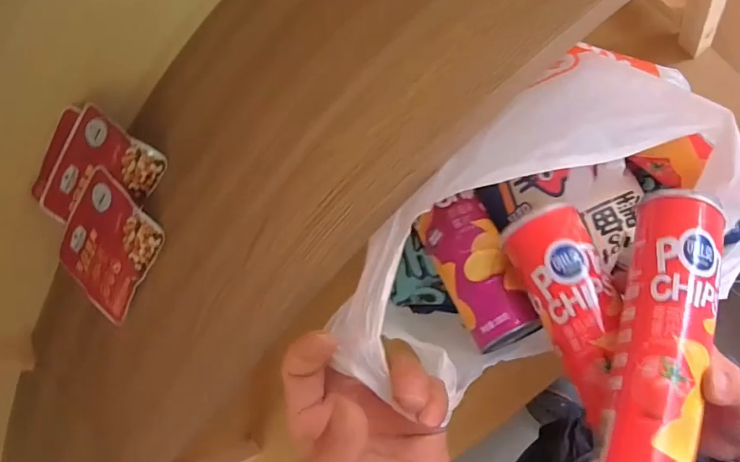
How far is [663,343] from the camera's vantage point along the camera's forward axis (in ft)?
0.828

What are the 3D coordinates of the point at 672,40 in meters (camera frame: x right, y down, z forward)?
(0.387, -0.271, 0.544)

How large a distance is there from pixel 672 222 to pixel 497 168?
0.128m

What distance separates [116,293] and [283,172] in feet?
0.814

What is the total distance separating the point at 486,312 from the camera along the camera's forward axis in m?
0.398

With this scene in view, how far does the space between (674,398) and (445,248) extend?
0.235 metres

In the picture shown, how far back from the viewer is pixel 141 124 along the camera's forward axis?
0.497m

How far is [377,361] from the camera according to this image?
0.245m

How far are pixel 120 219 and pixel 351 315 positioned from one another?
12.62 inches

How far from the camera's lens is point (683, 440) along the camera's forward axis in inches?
8.93

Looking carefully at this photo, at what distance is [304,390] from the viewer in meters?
0.263

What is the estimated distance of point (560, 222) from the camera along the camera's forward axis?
352 millimetres

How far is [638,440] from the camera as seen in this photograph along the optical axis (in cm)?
23.2

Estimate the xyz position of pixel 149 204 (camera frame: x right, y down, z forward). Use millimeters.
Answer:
(-228, -31, 477)

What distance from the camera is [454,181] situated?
1.122 ft

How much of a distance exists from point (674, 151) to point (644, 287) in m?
0.192

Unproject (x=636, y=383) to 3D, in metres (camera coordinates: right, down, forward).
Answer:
(0.153, 0.089, 0.251)
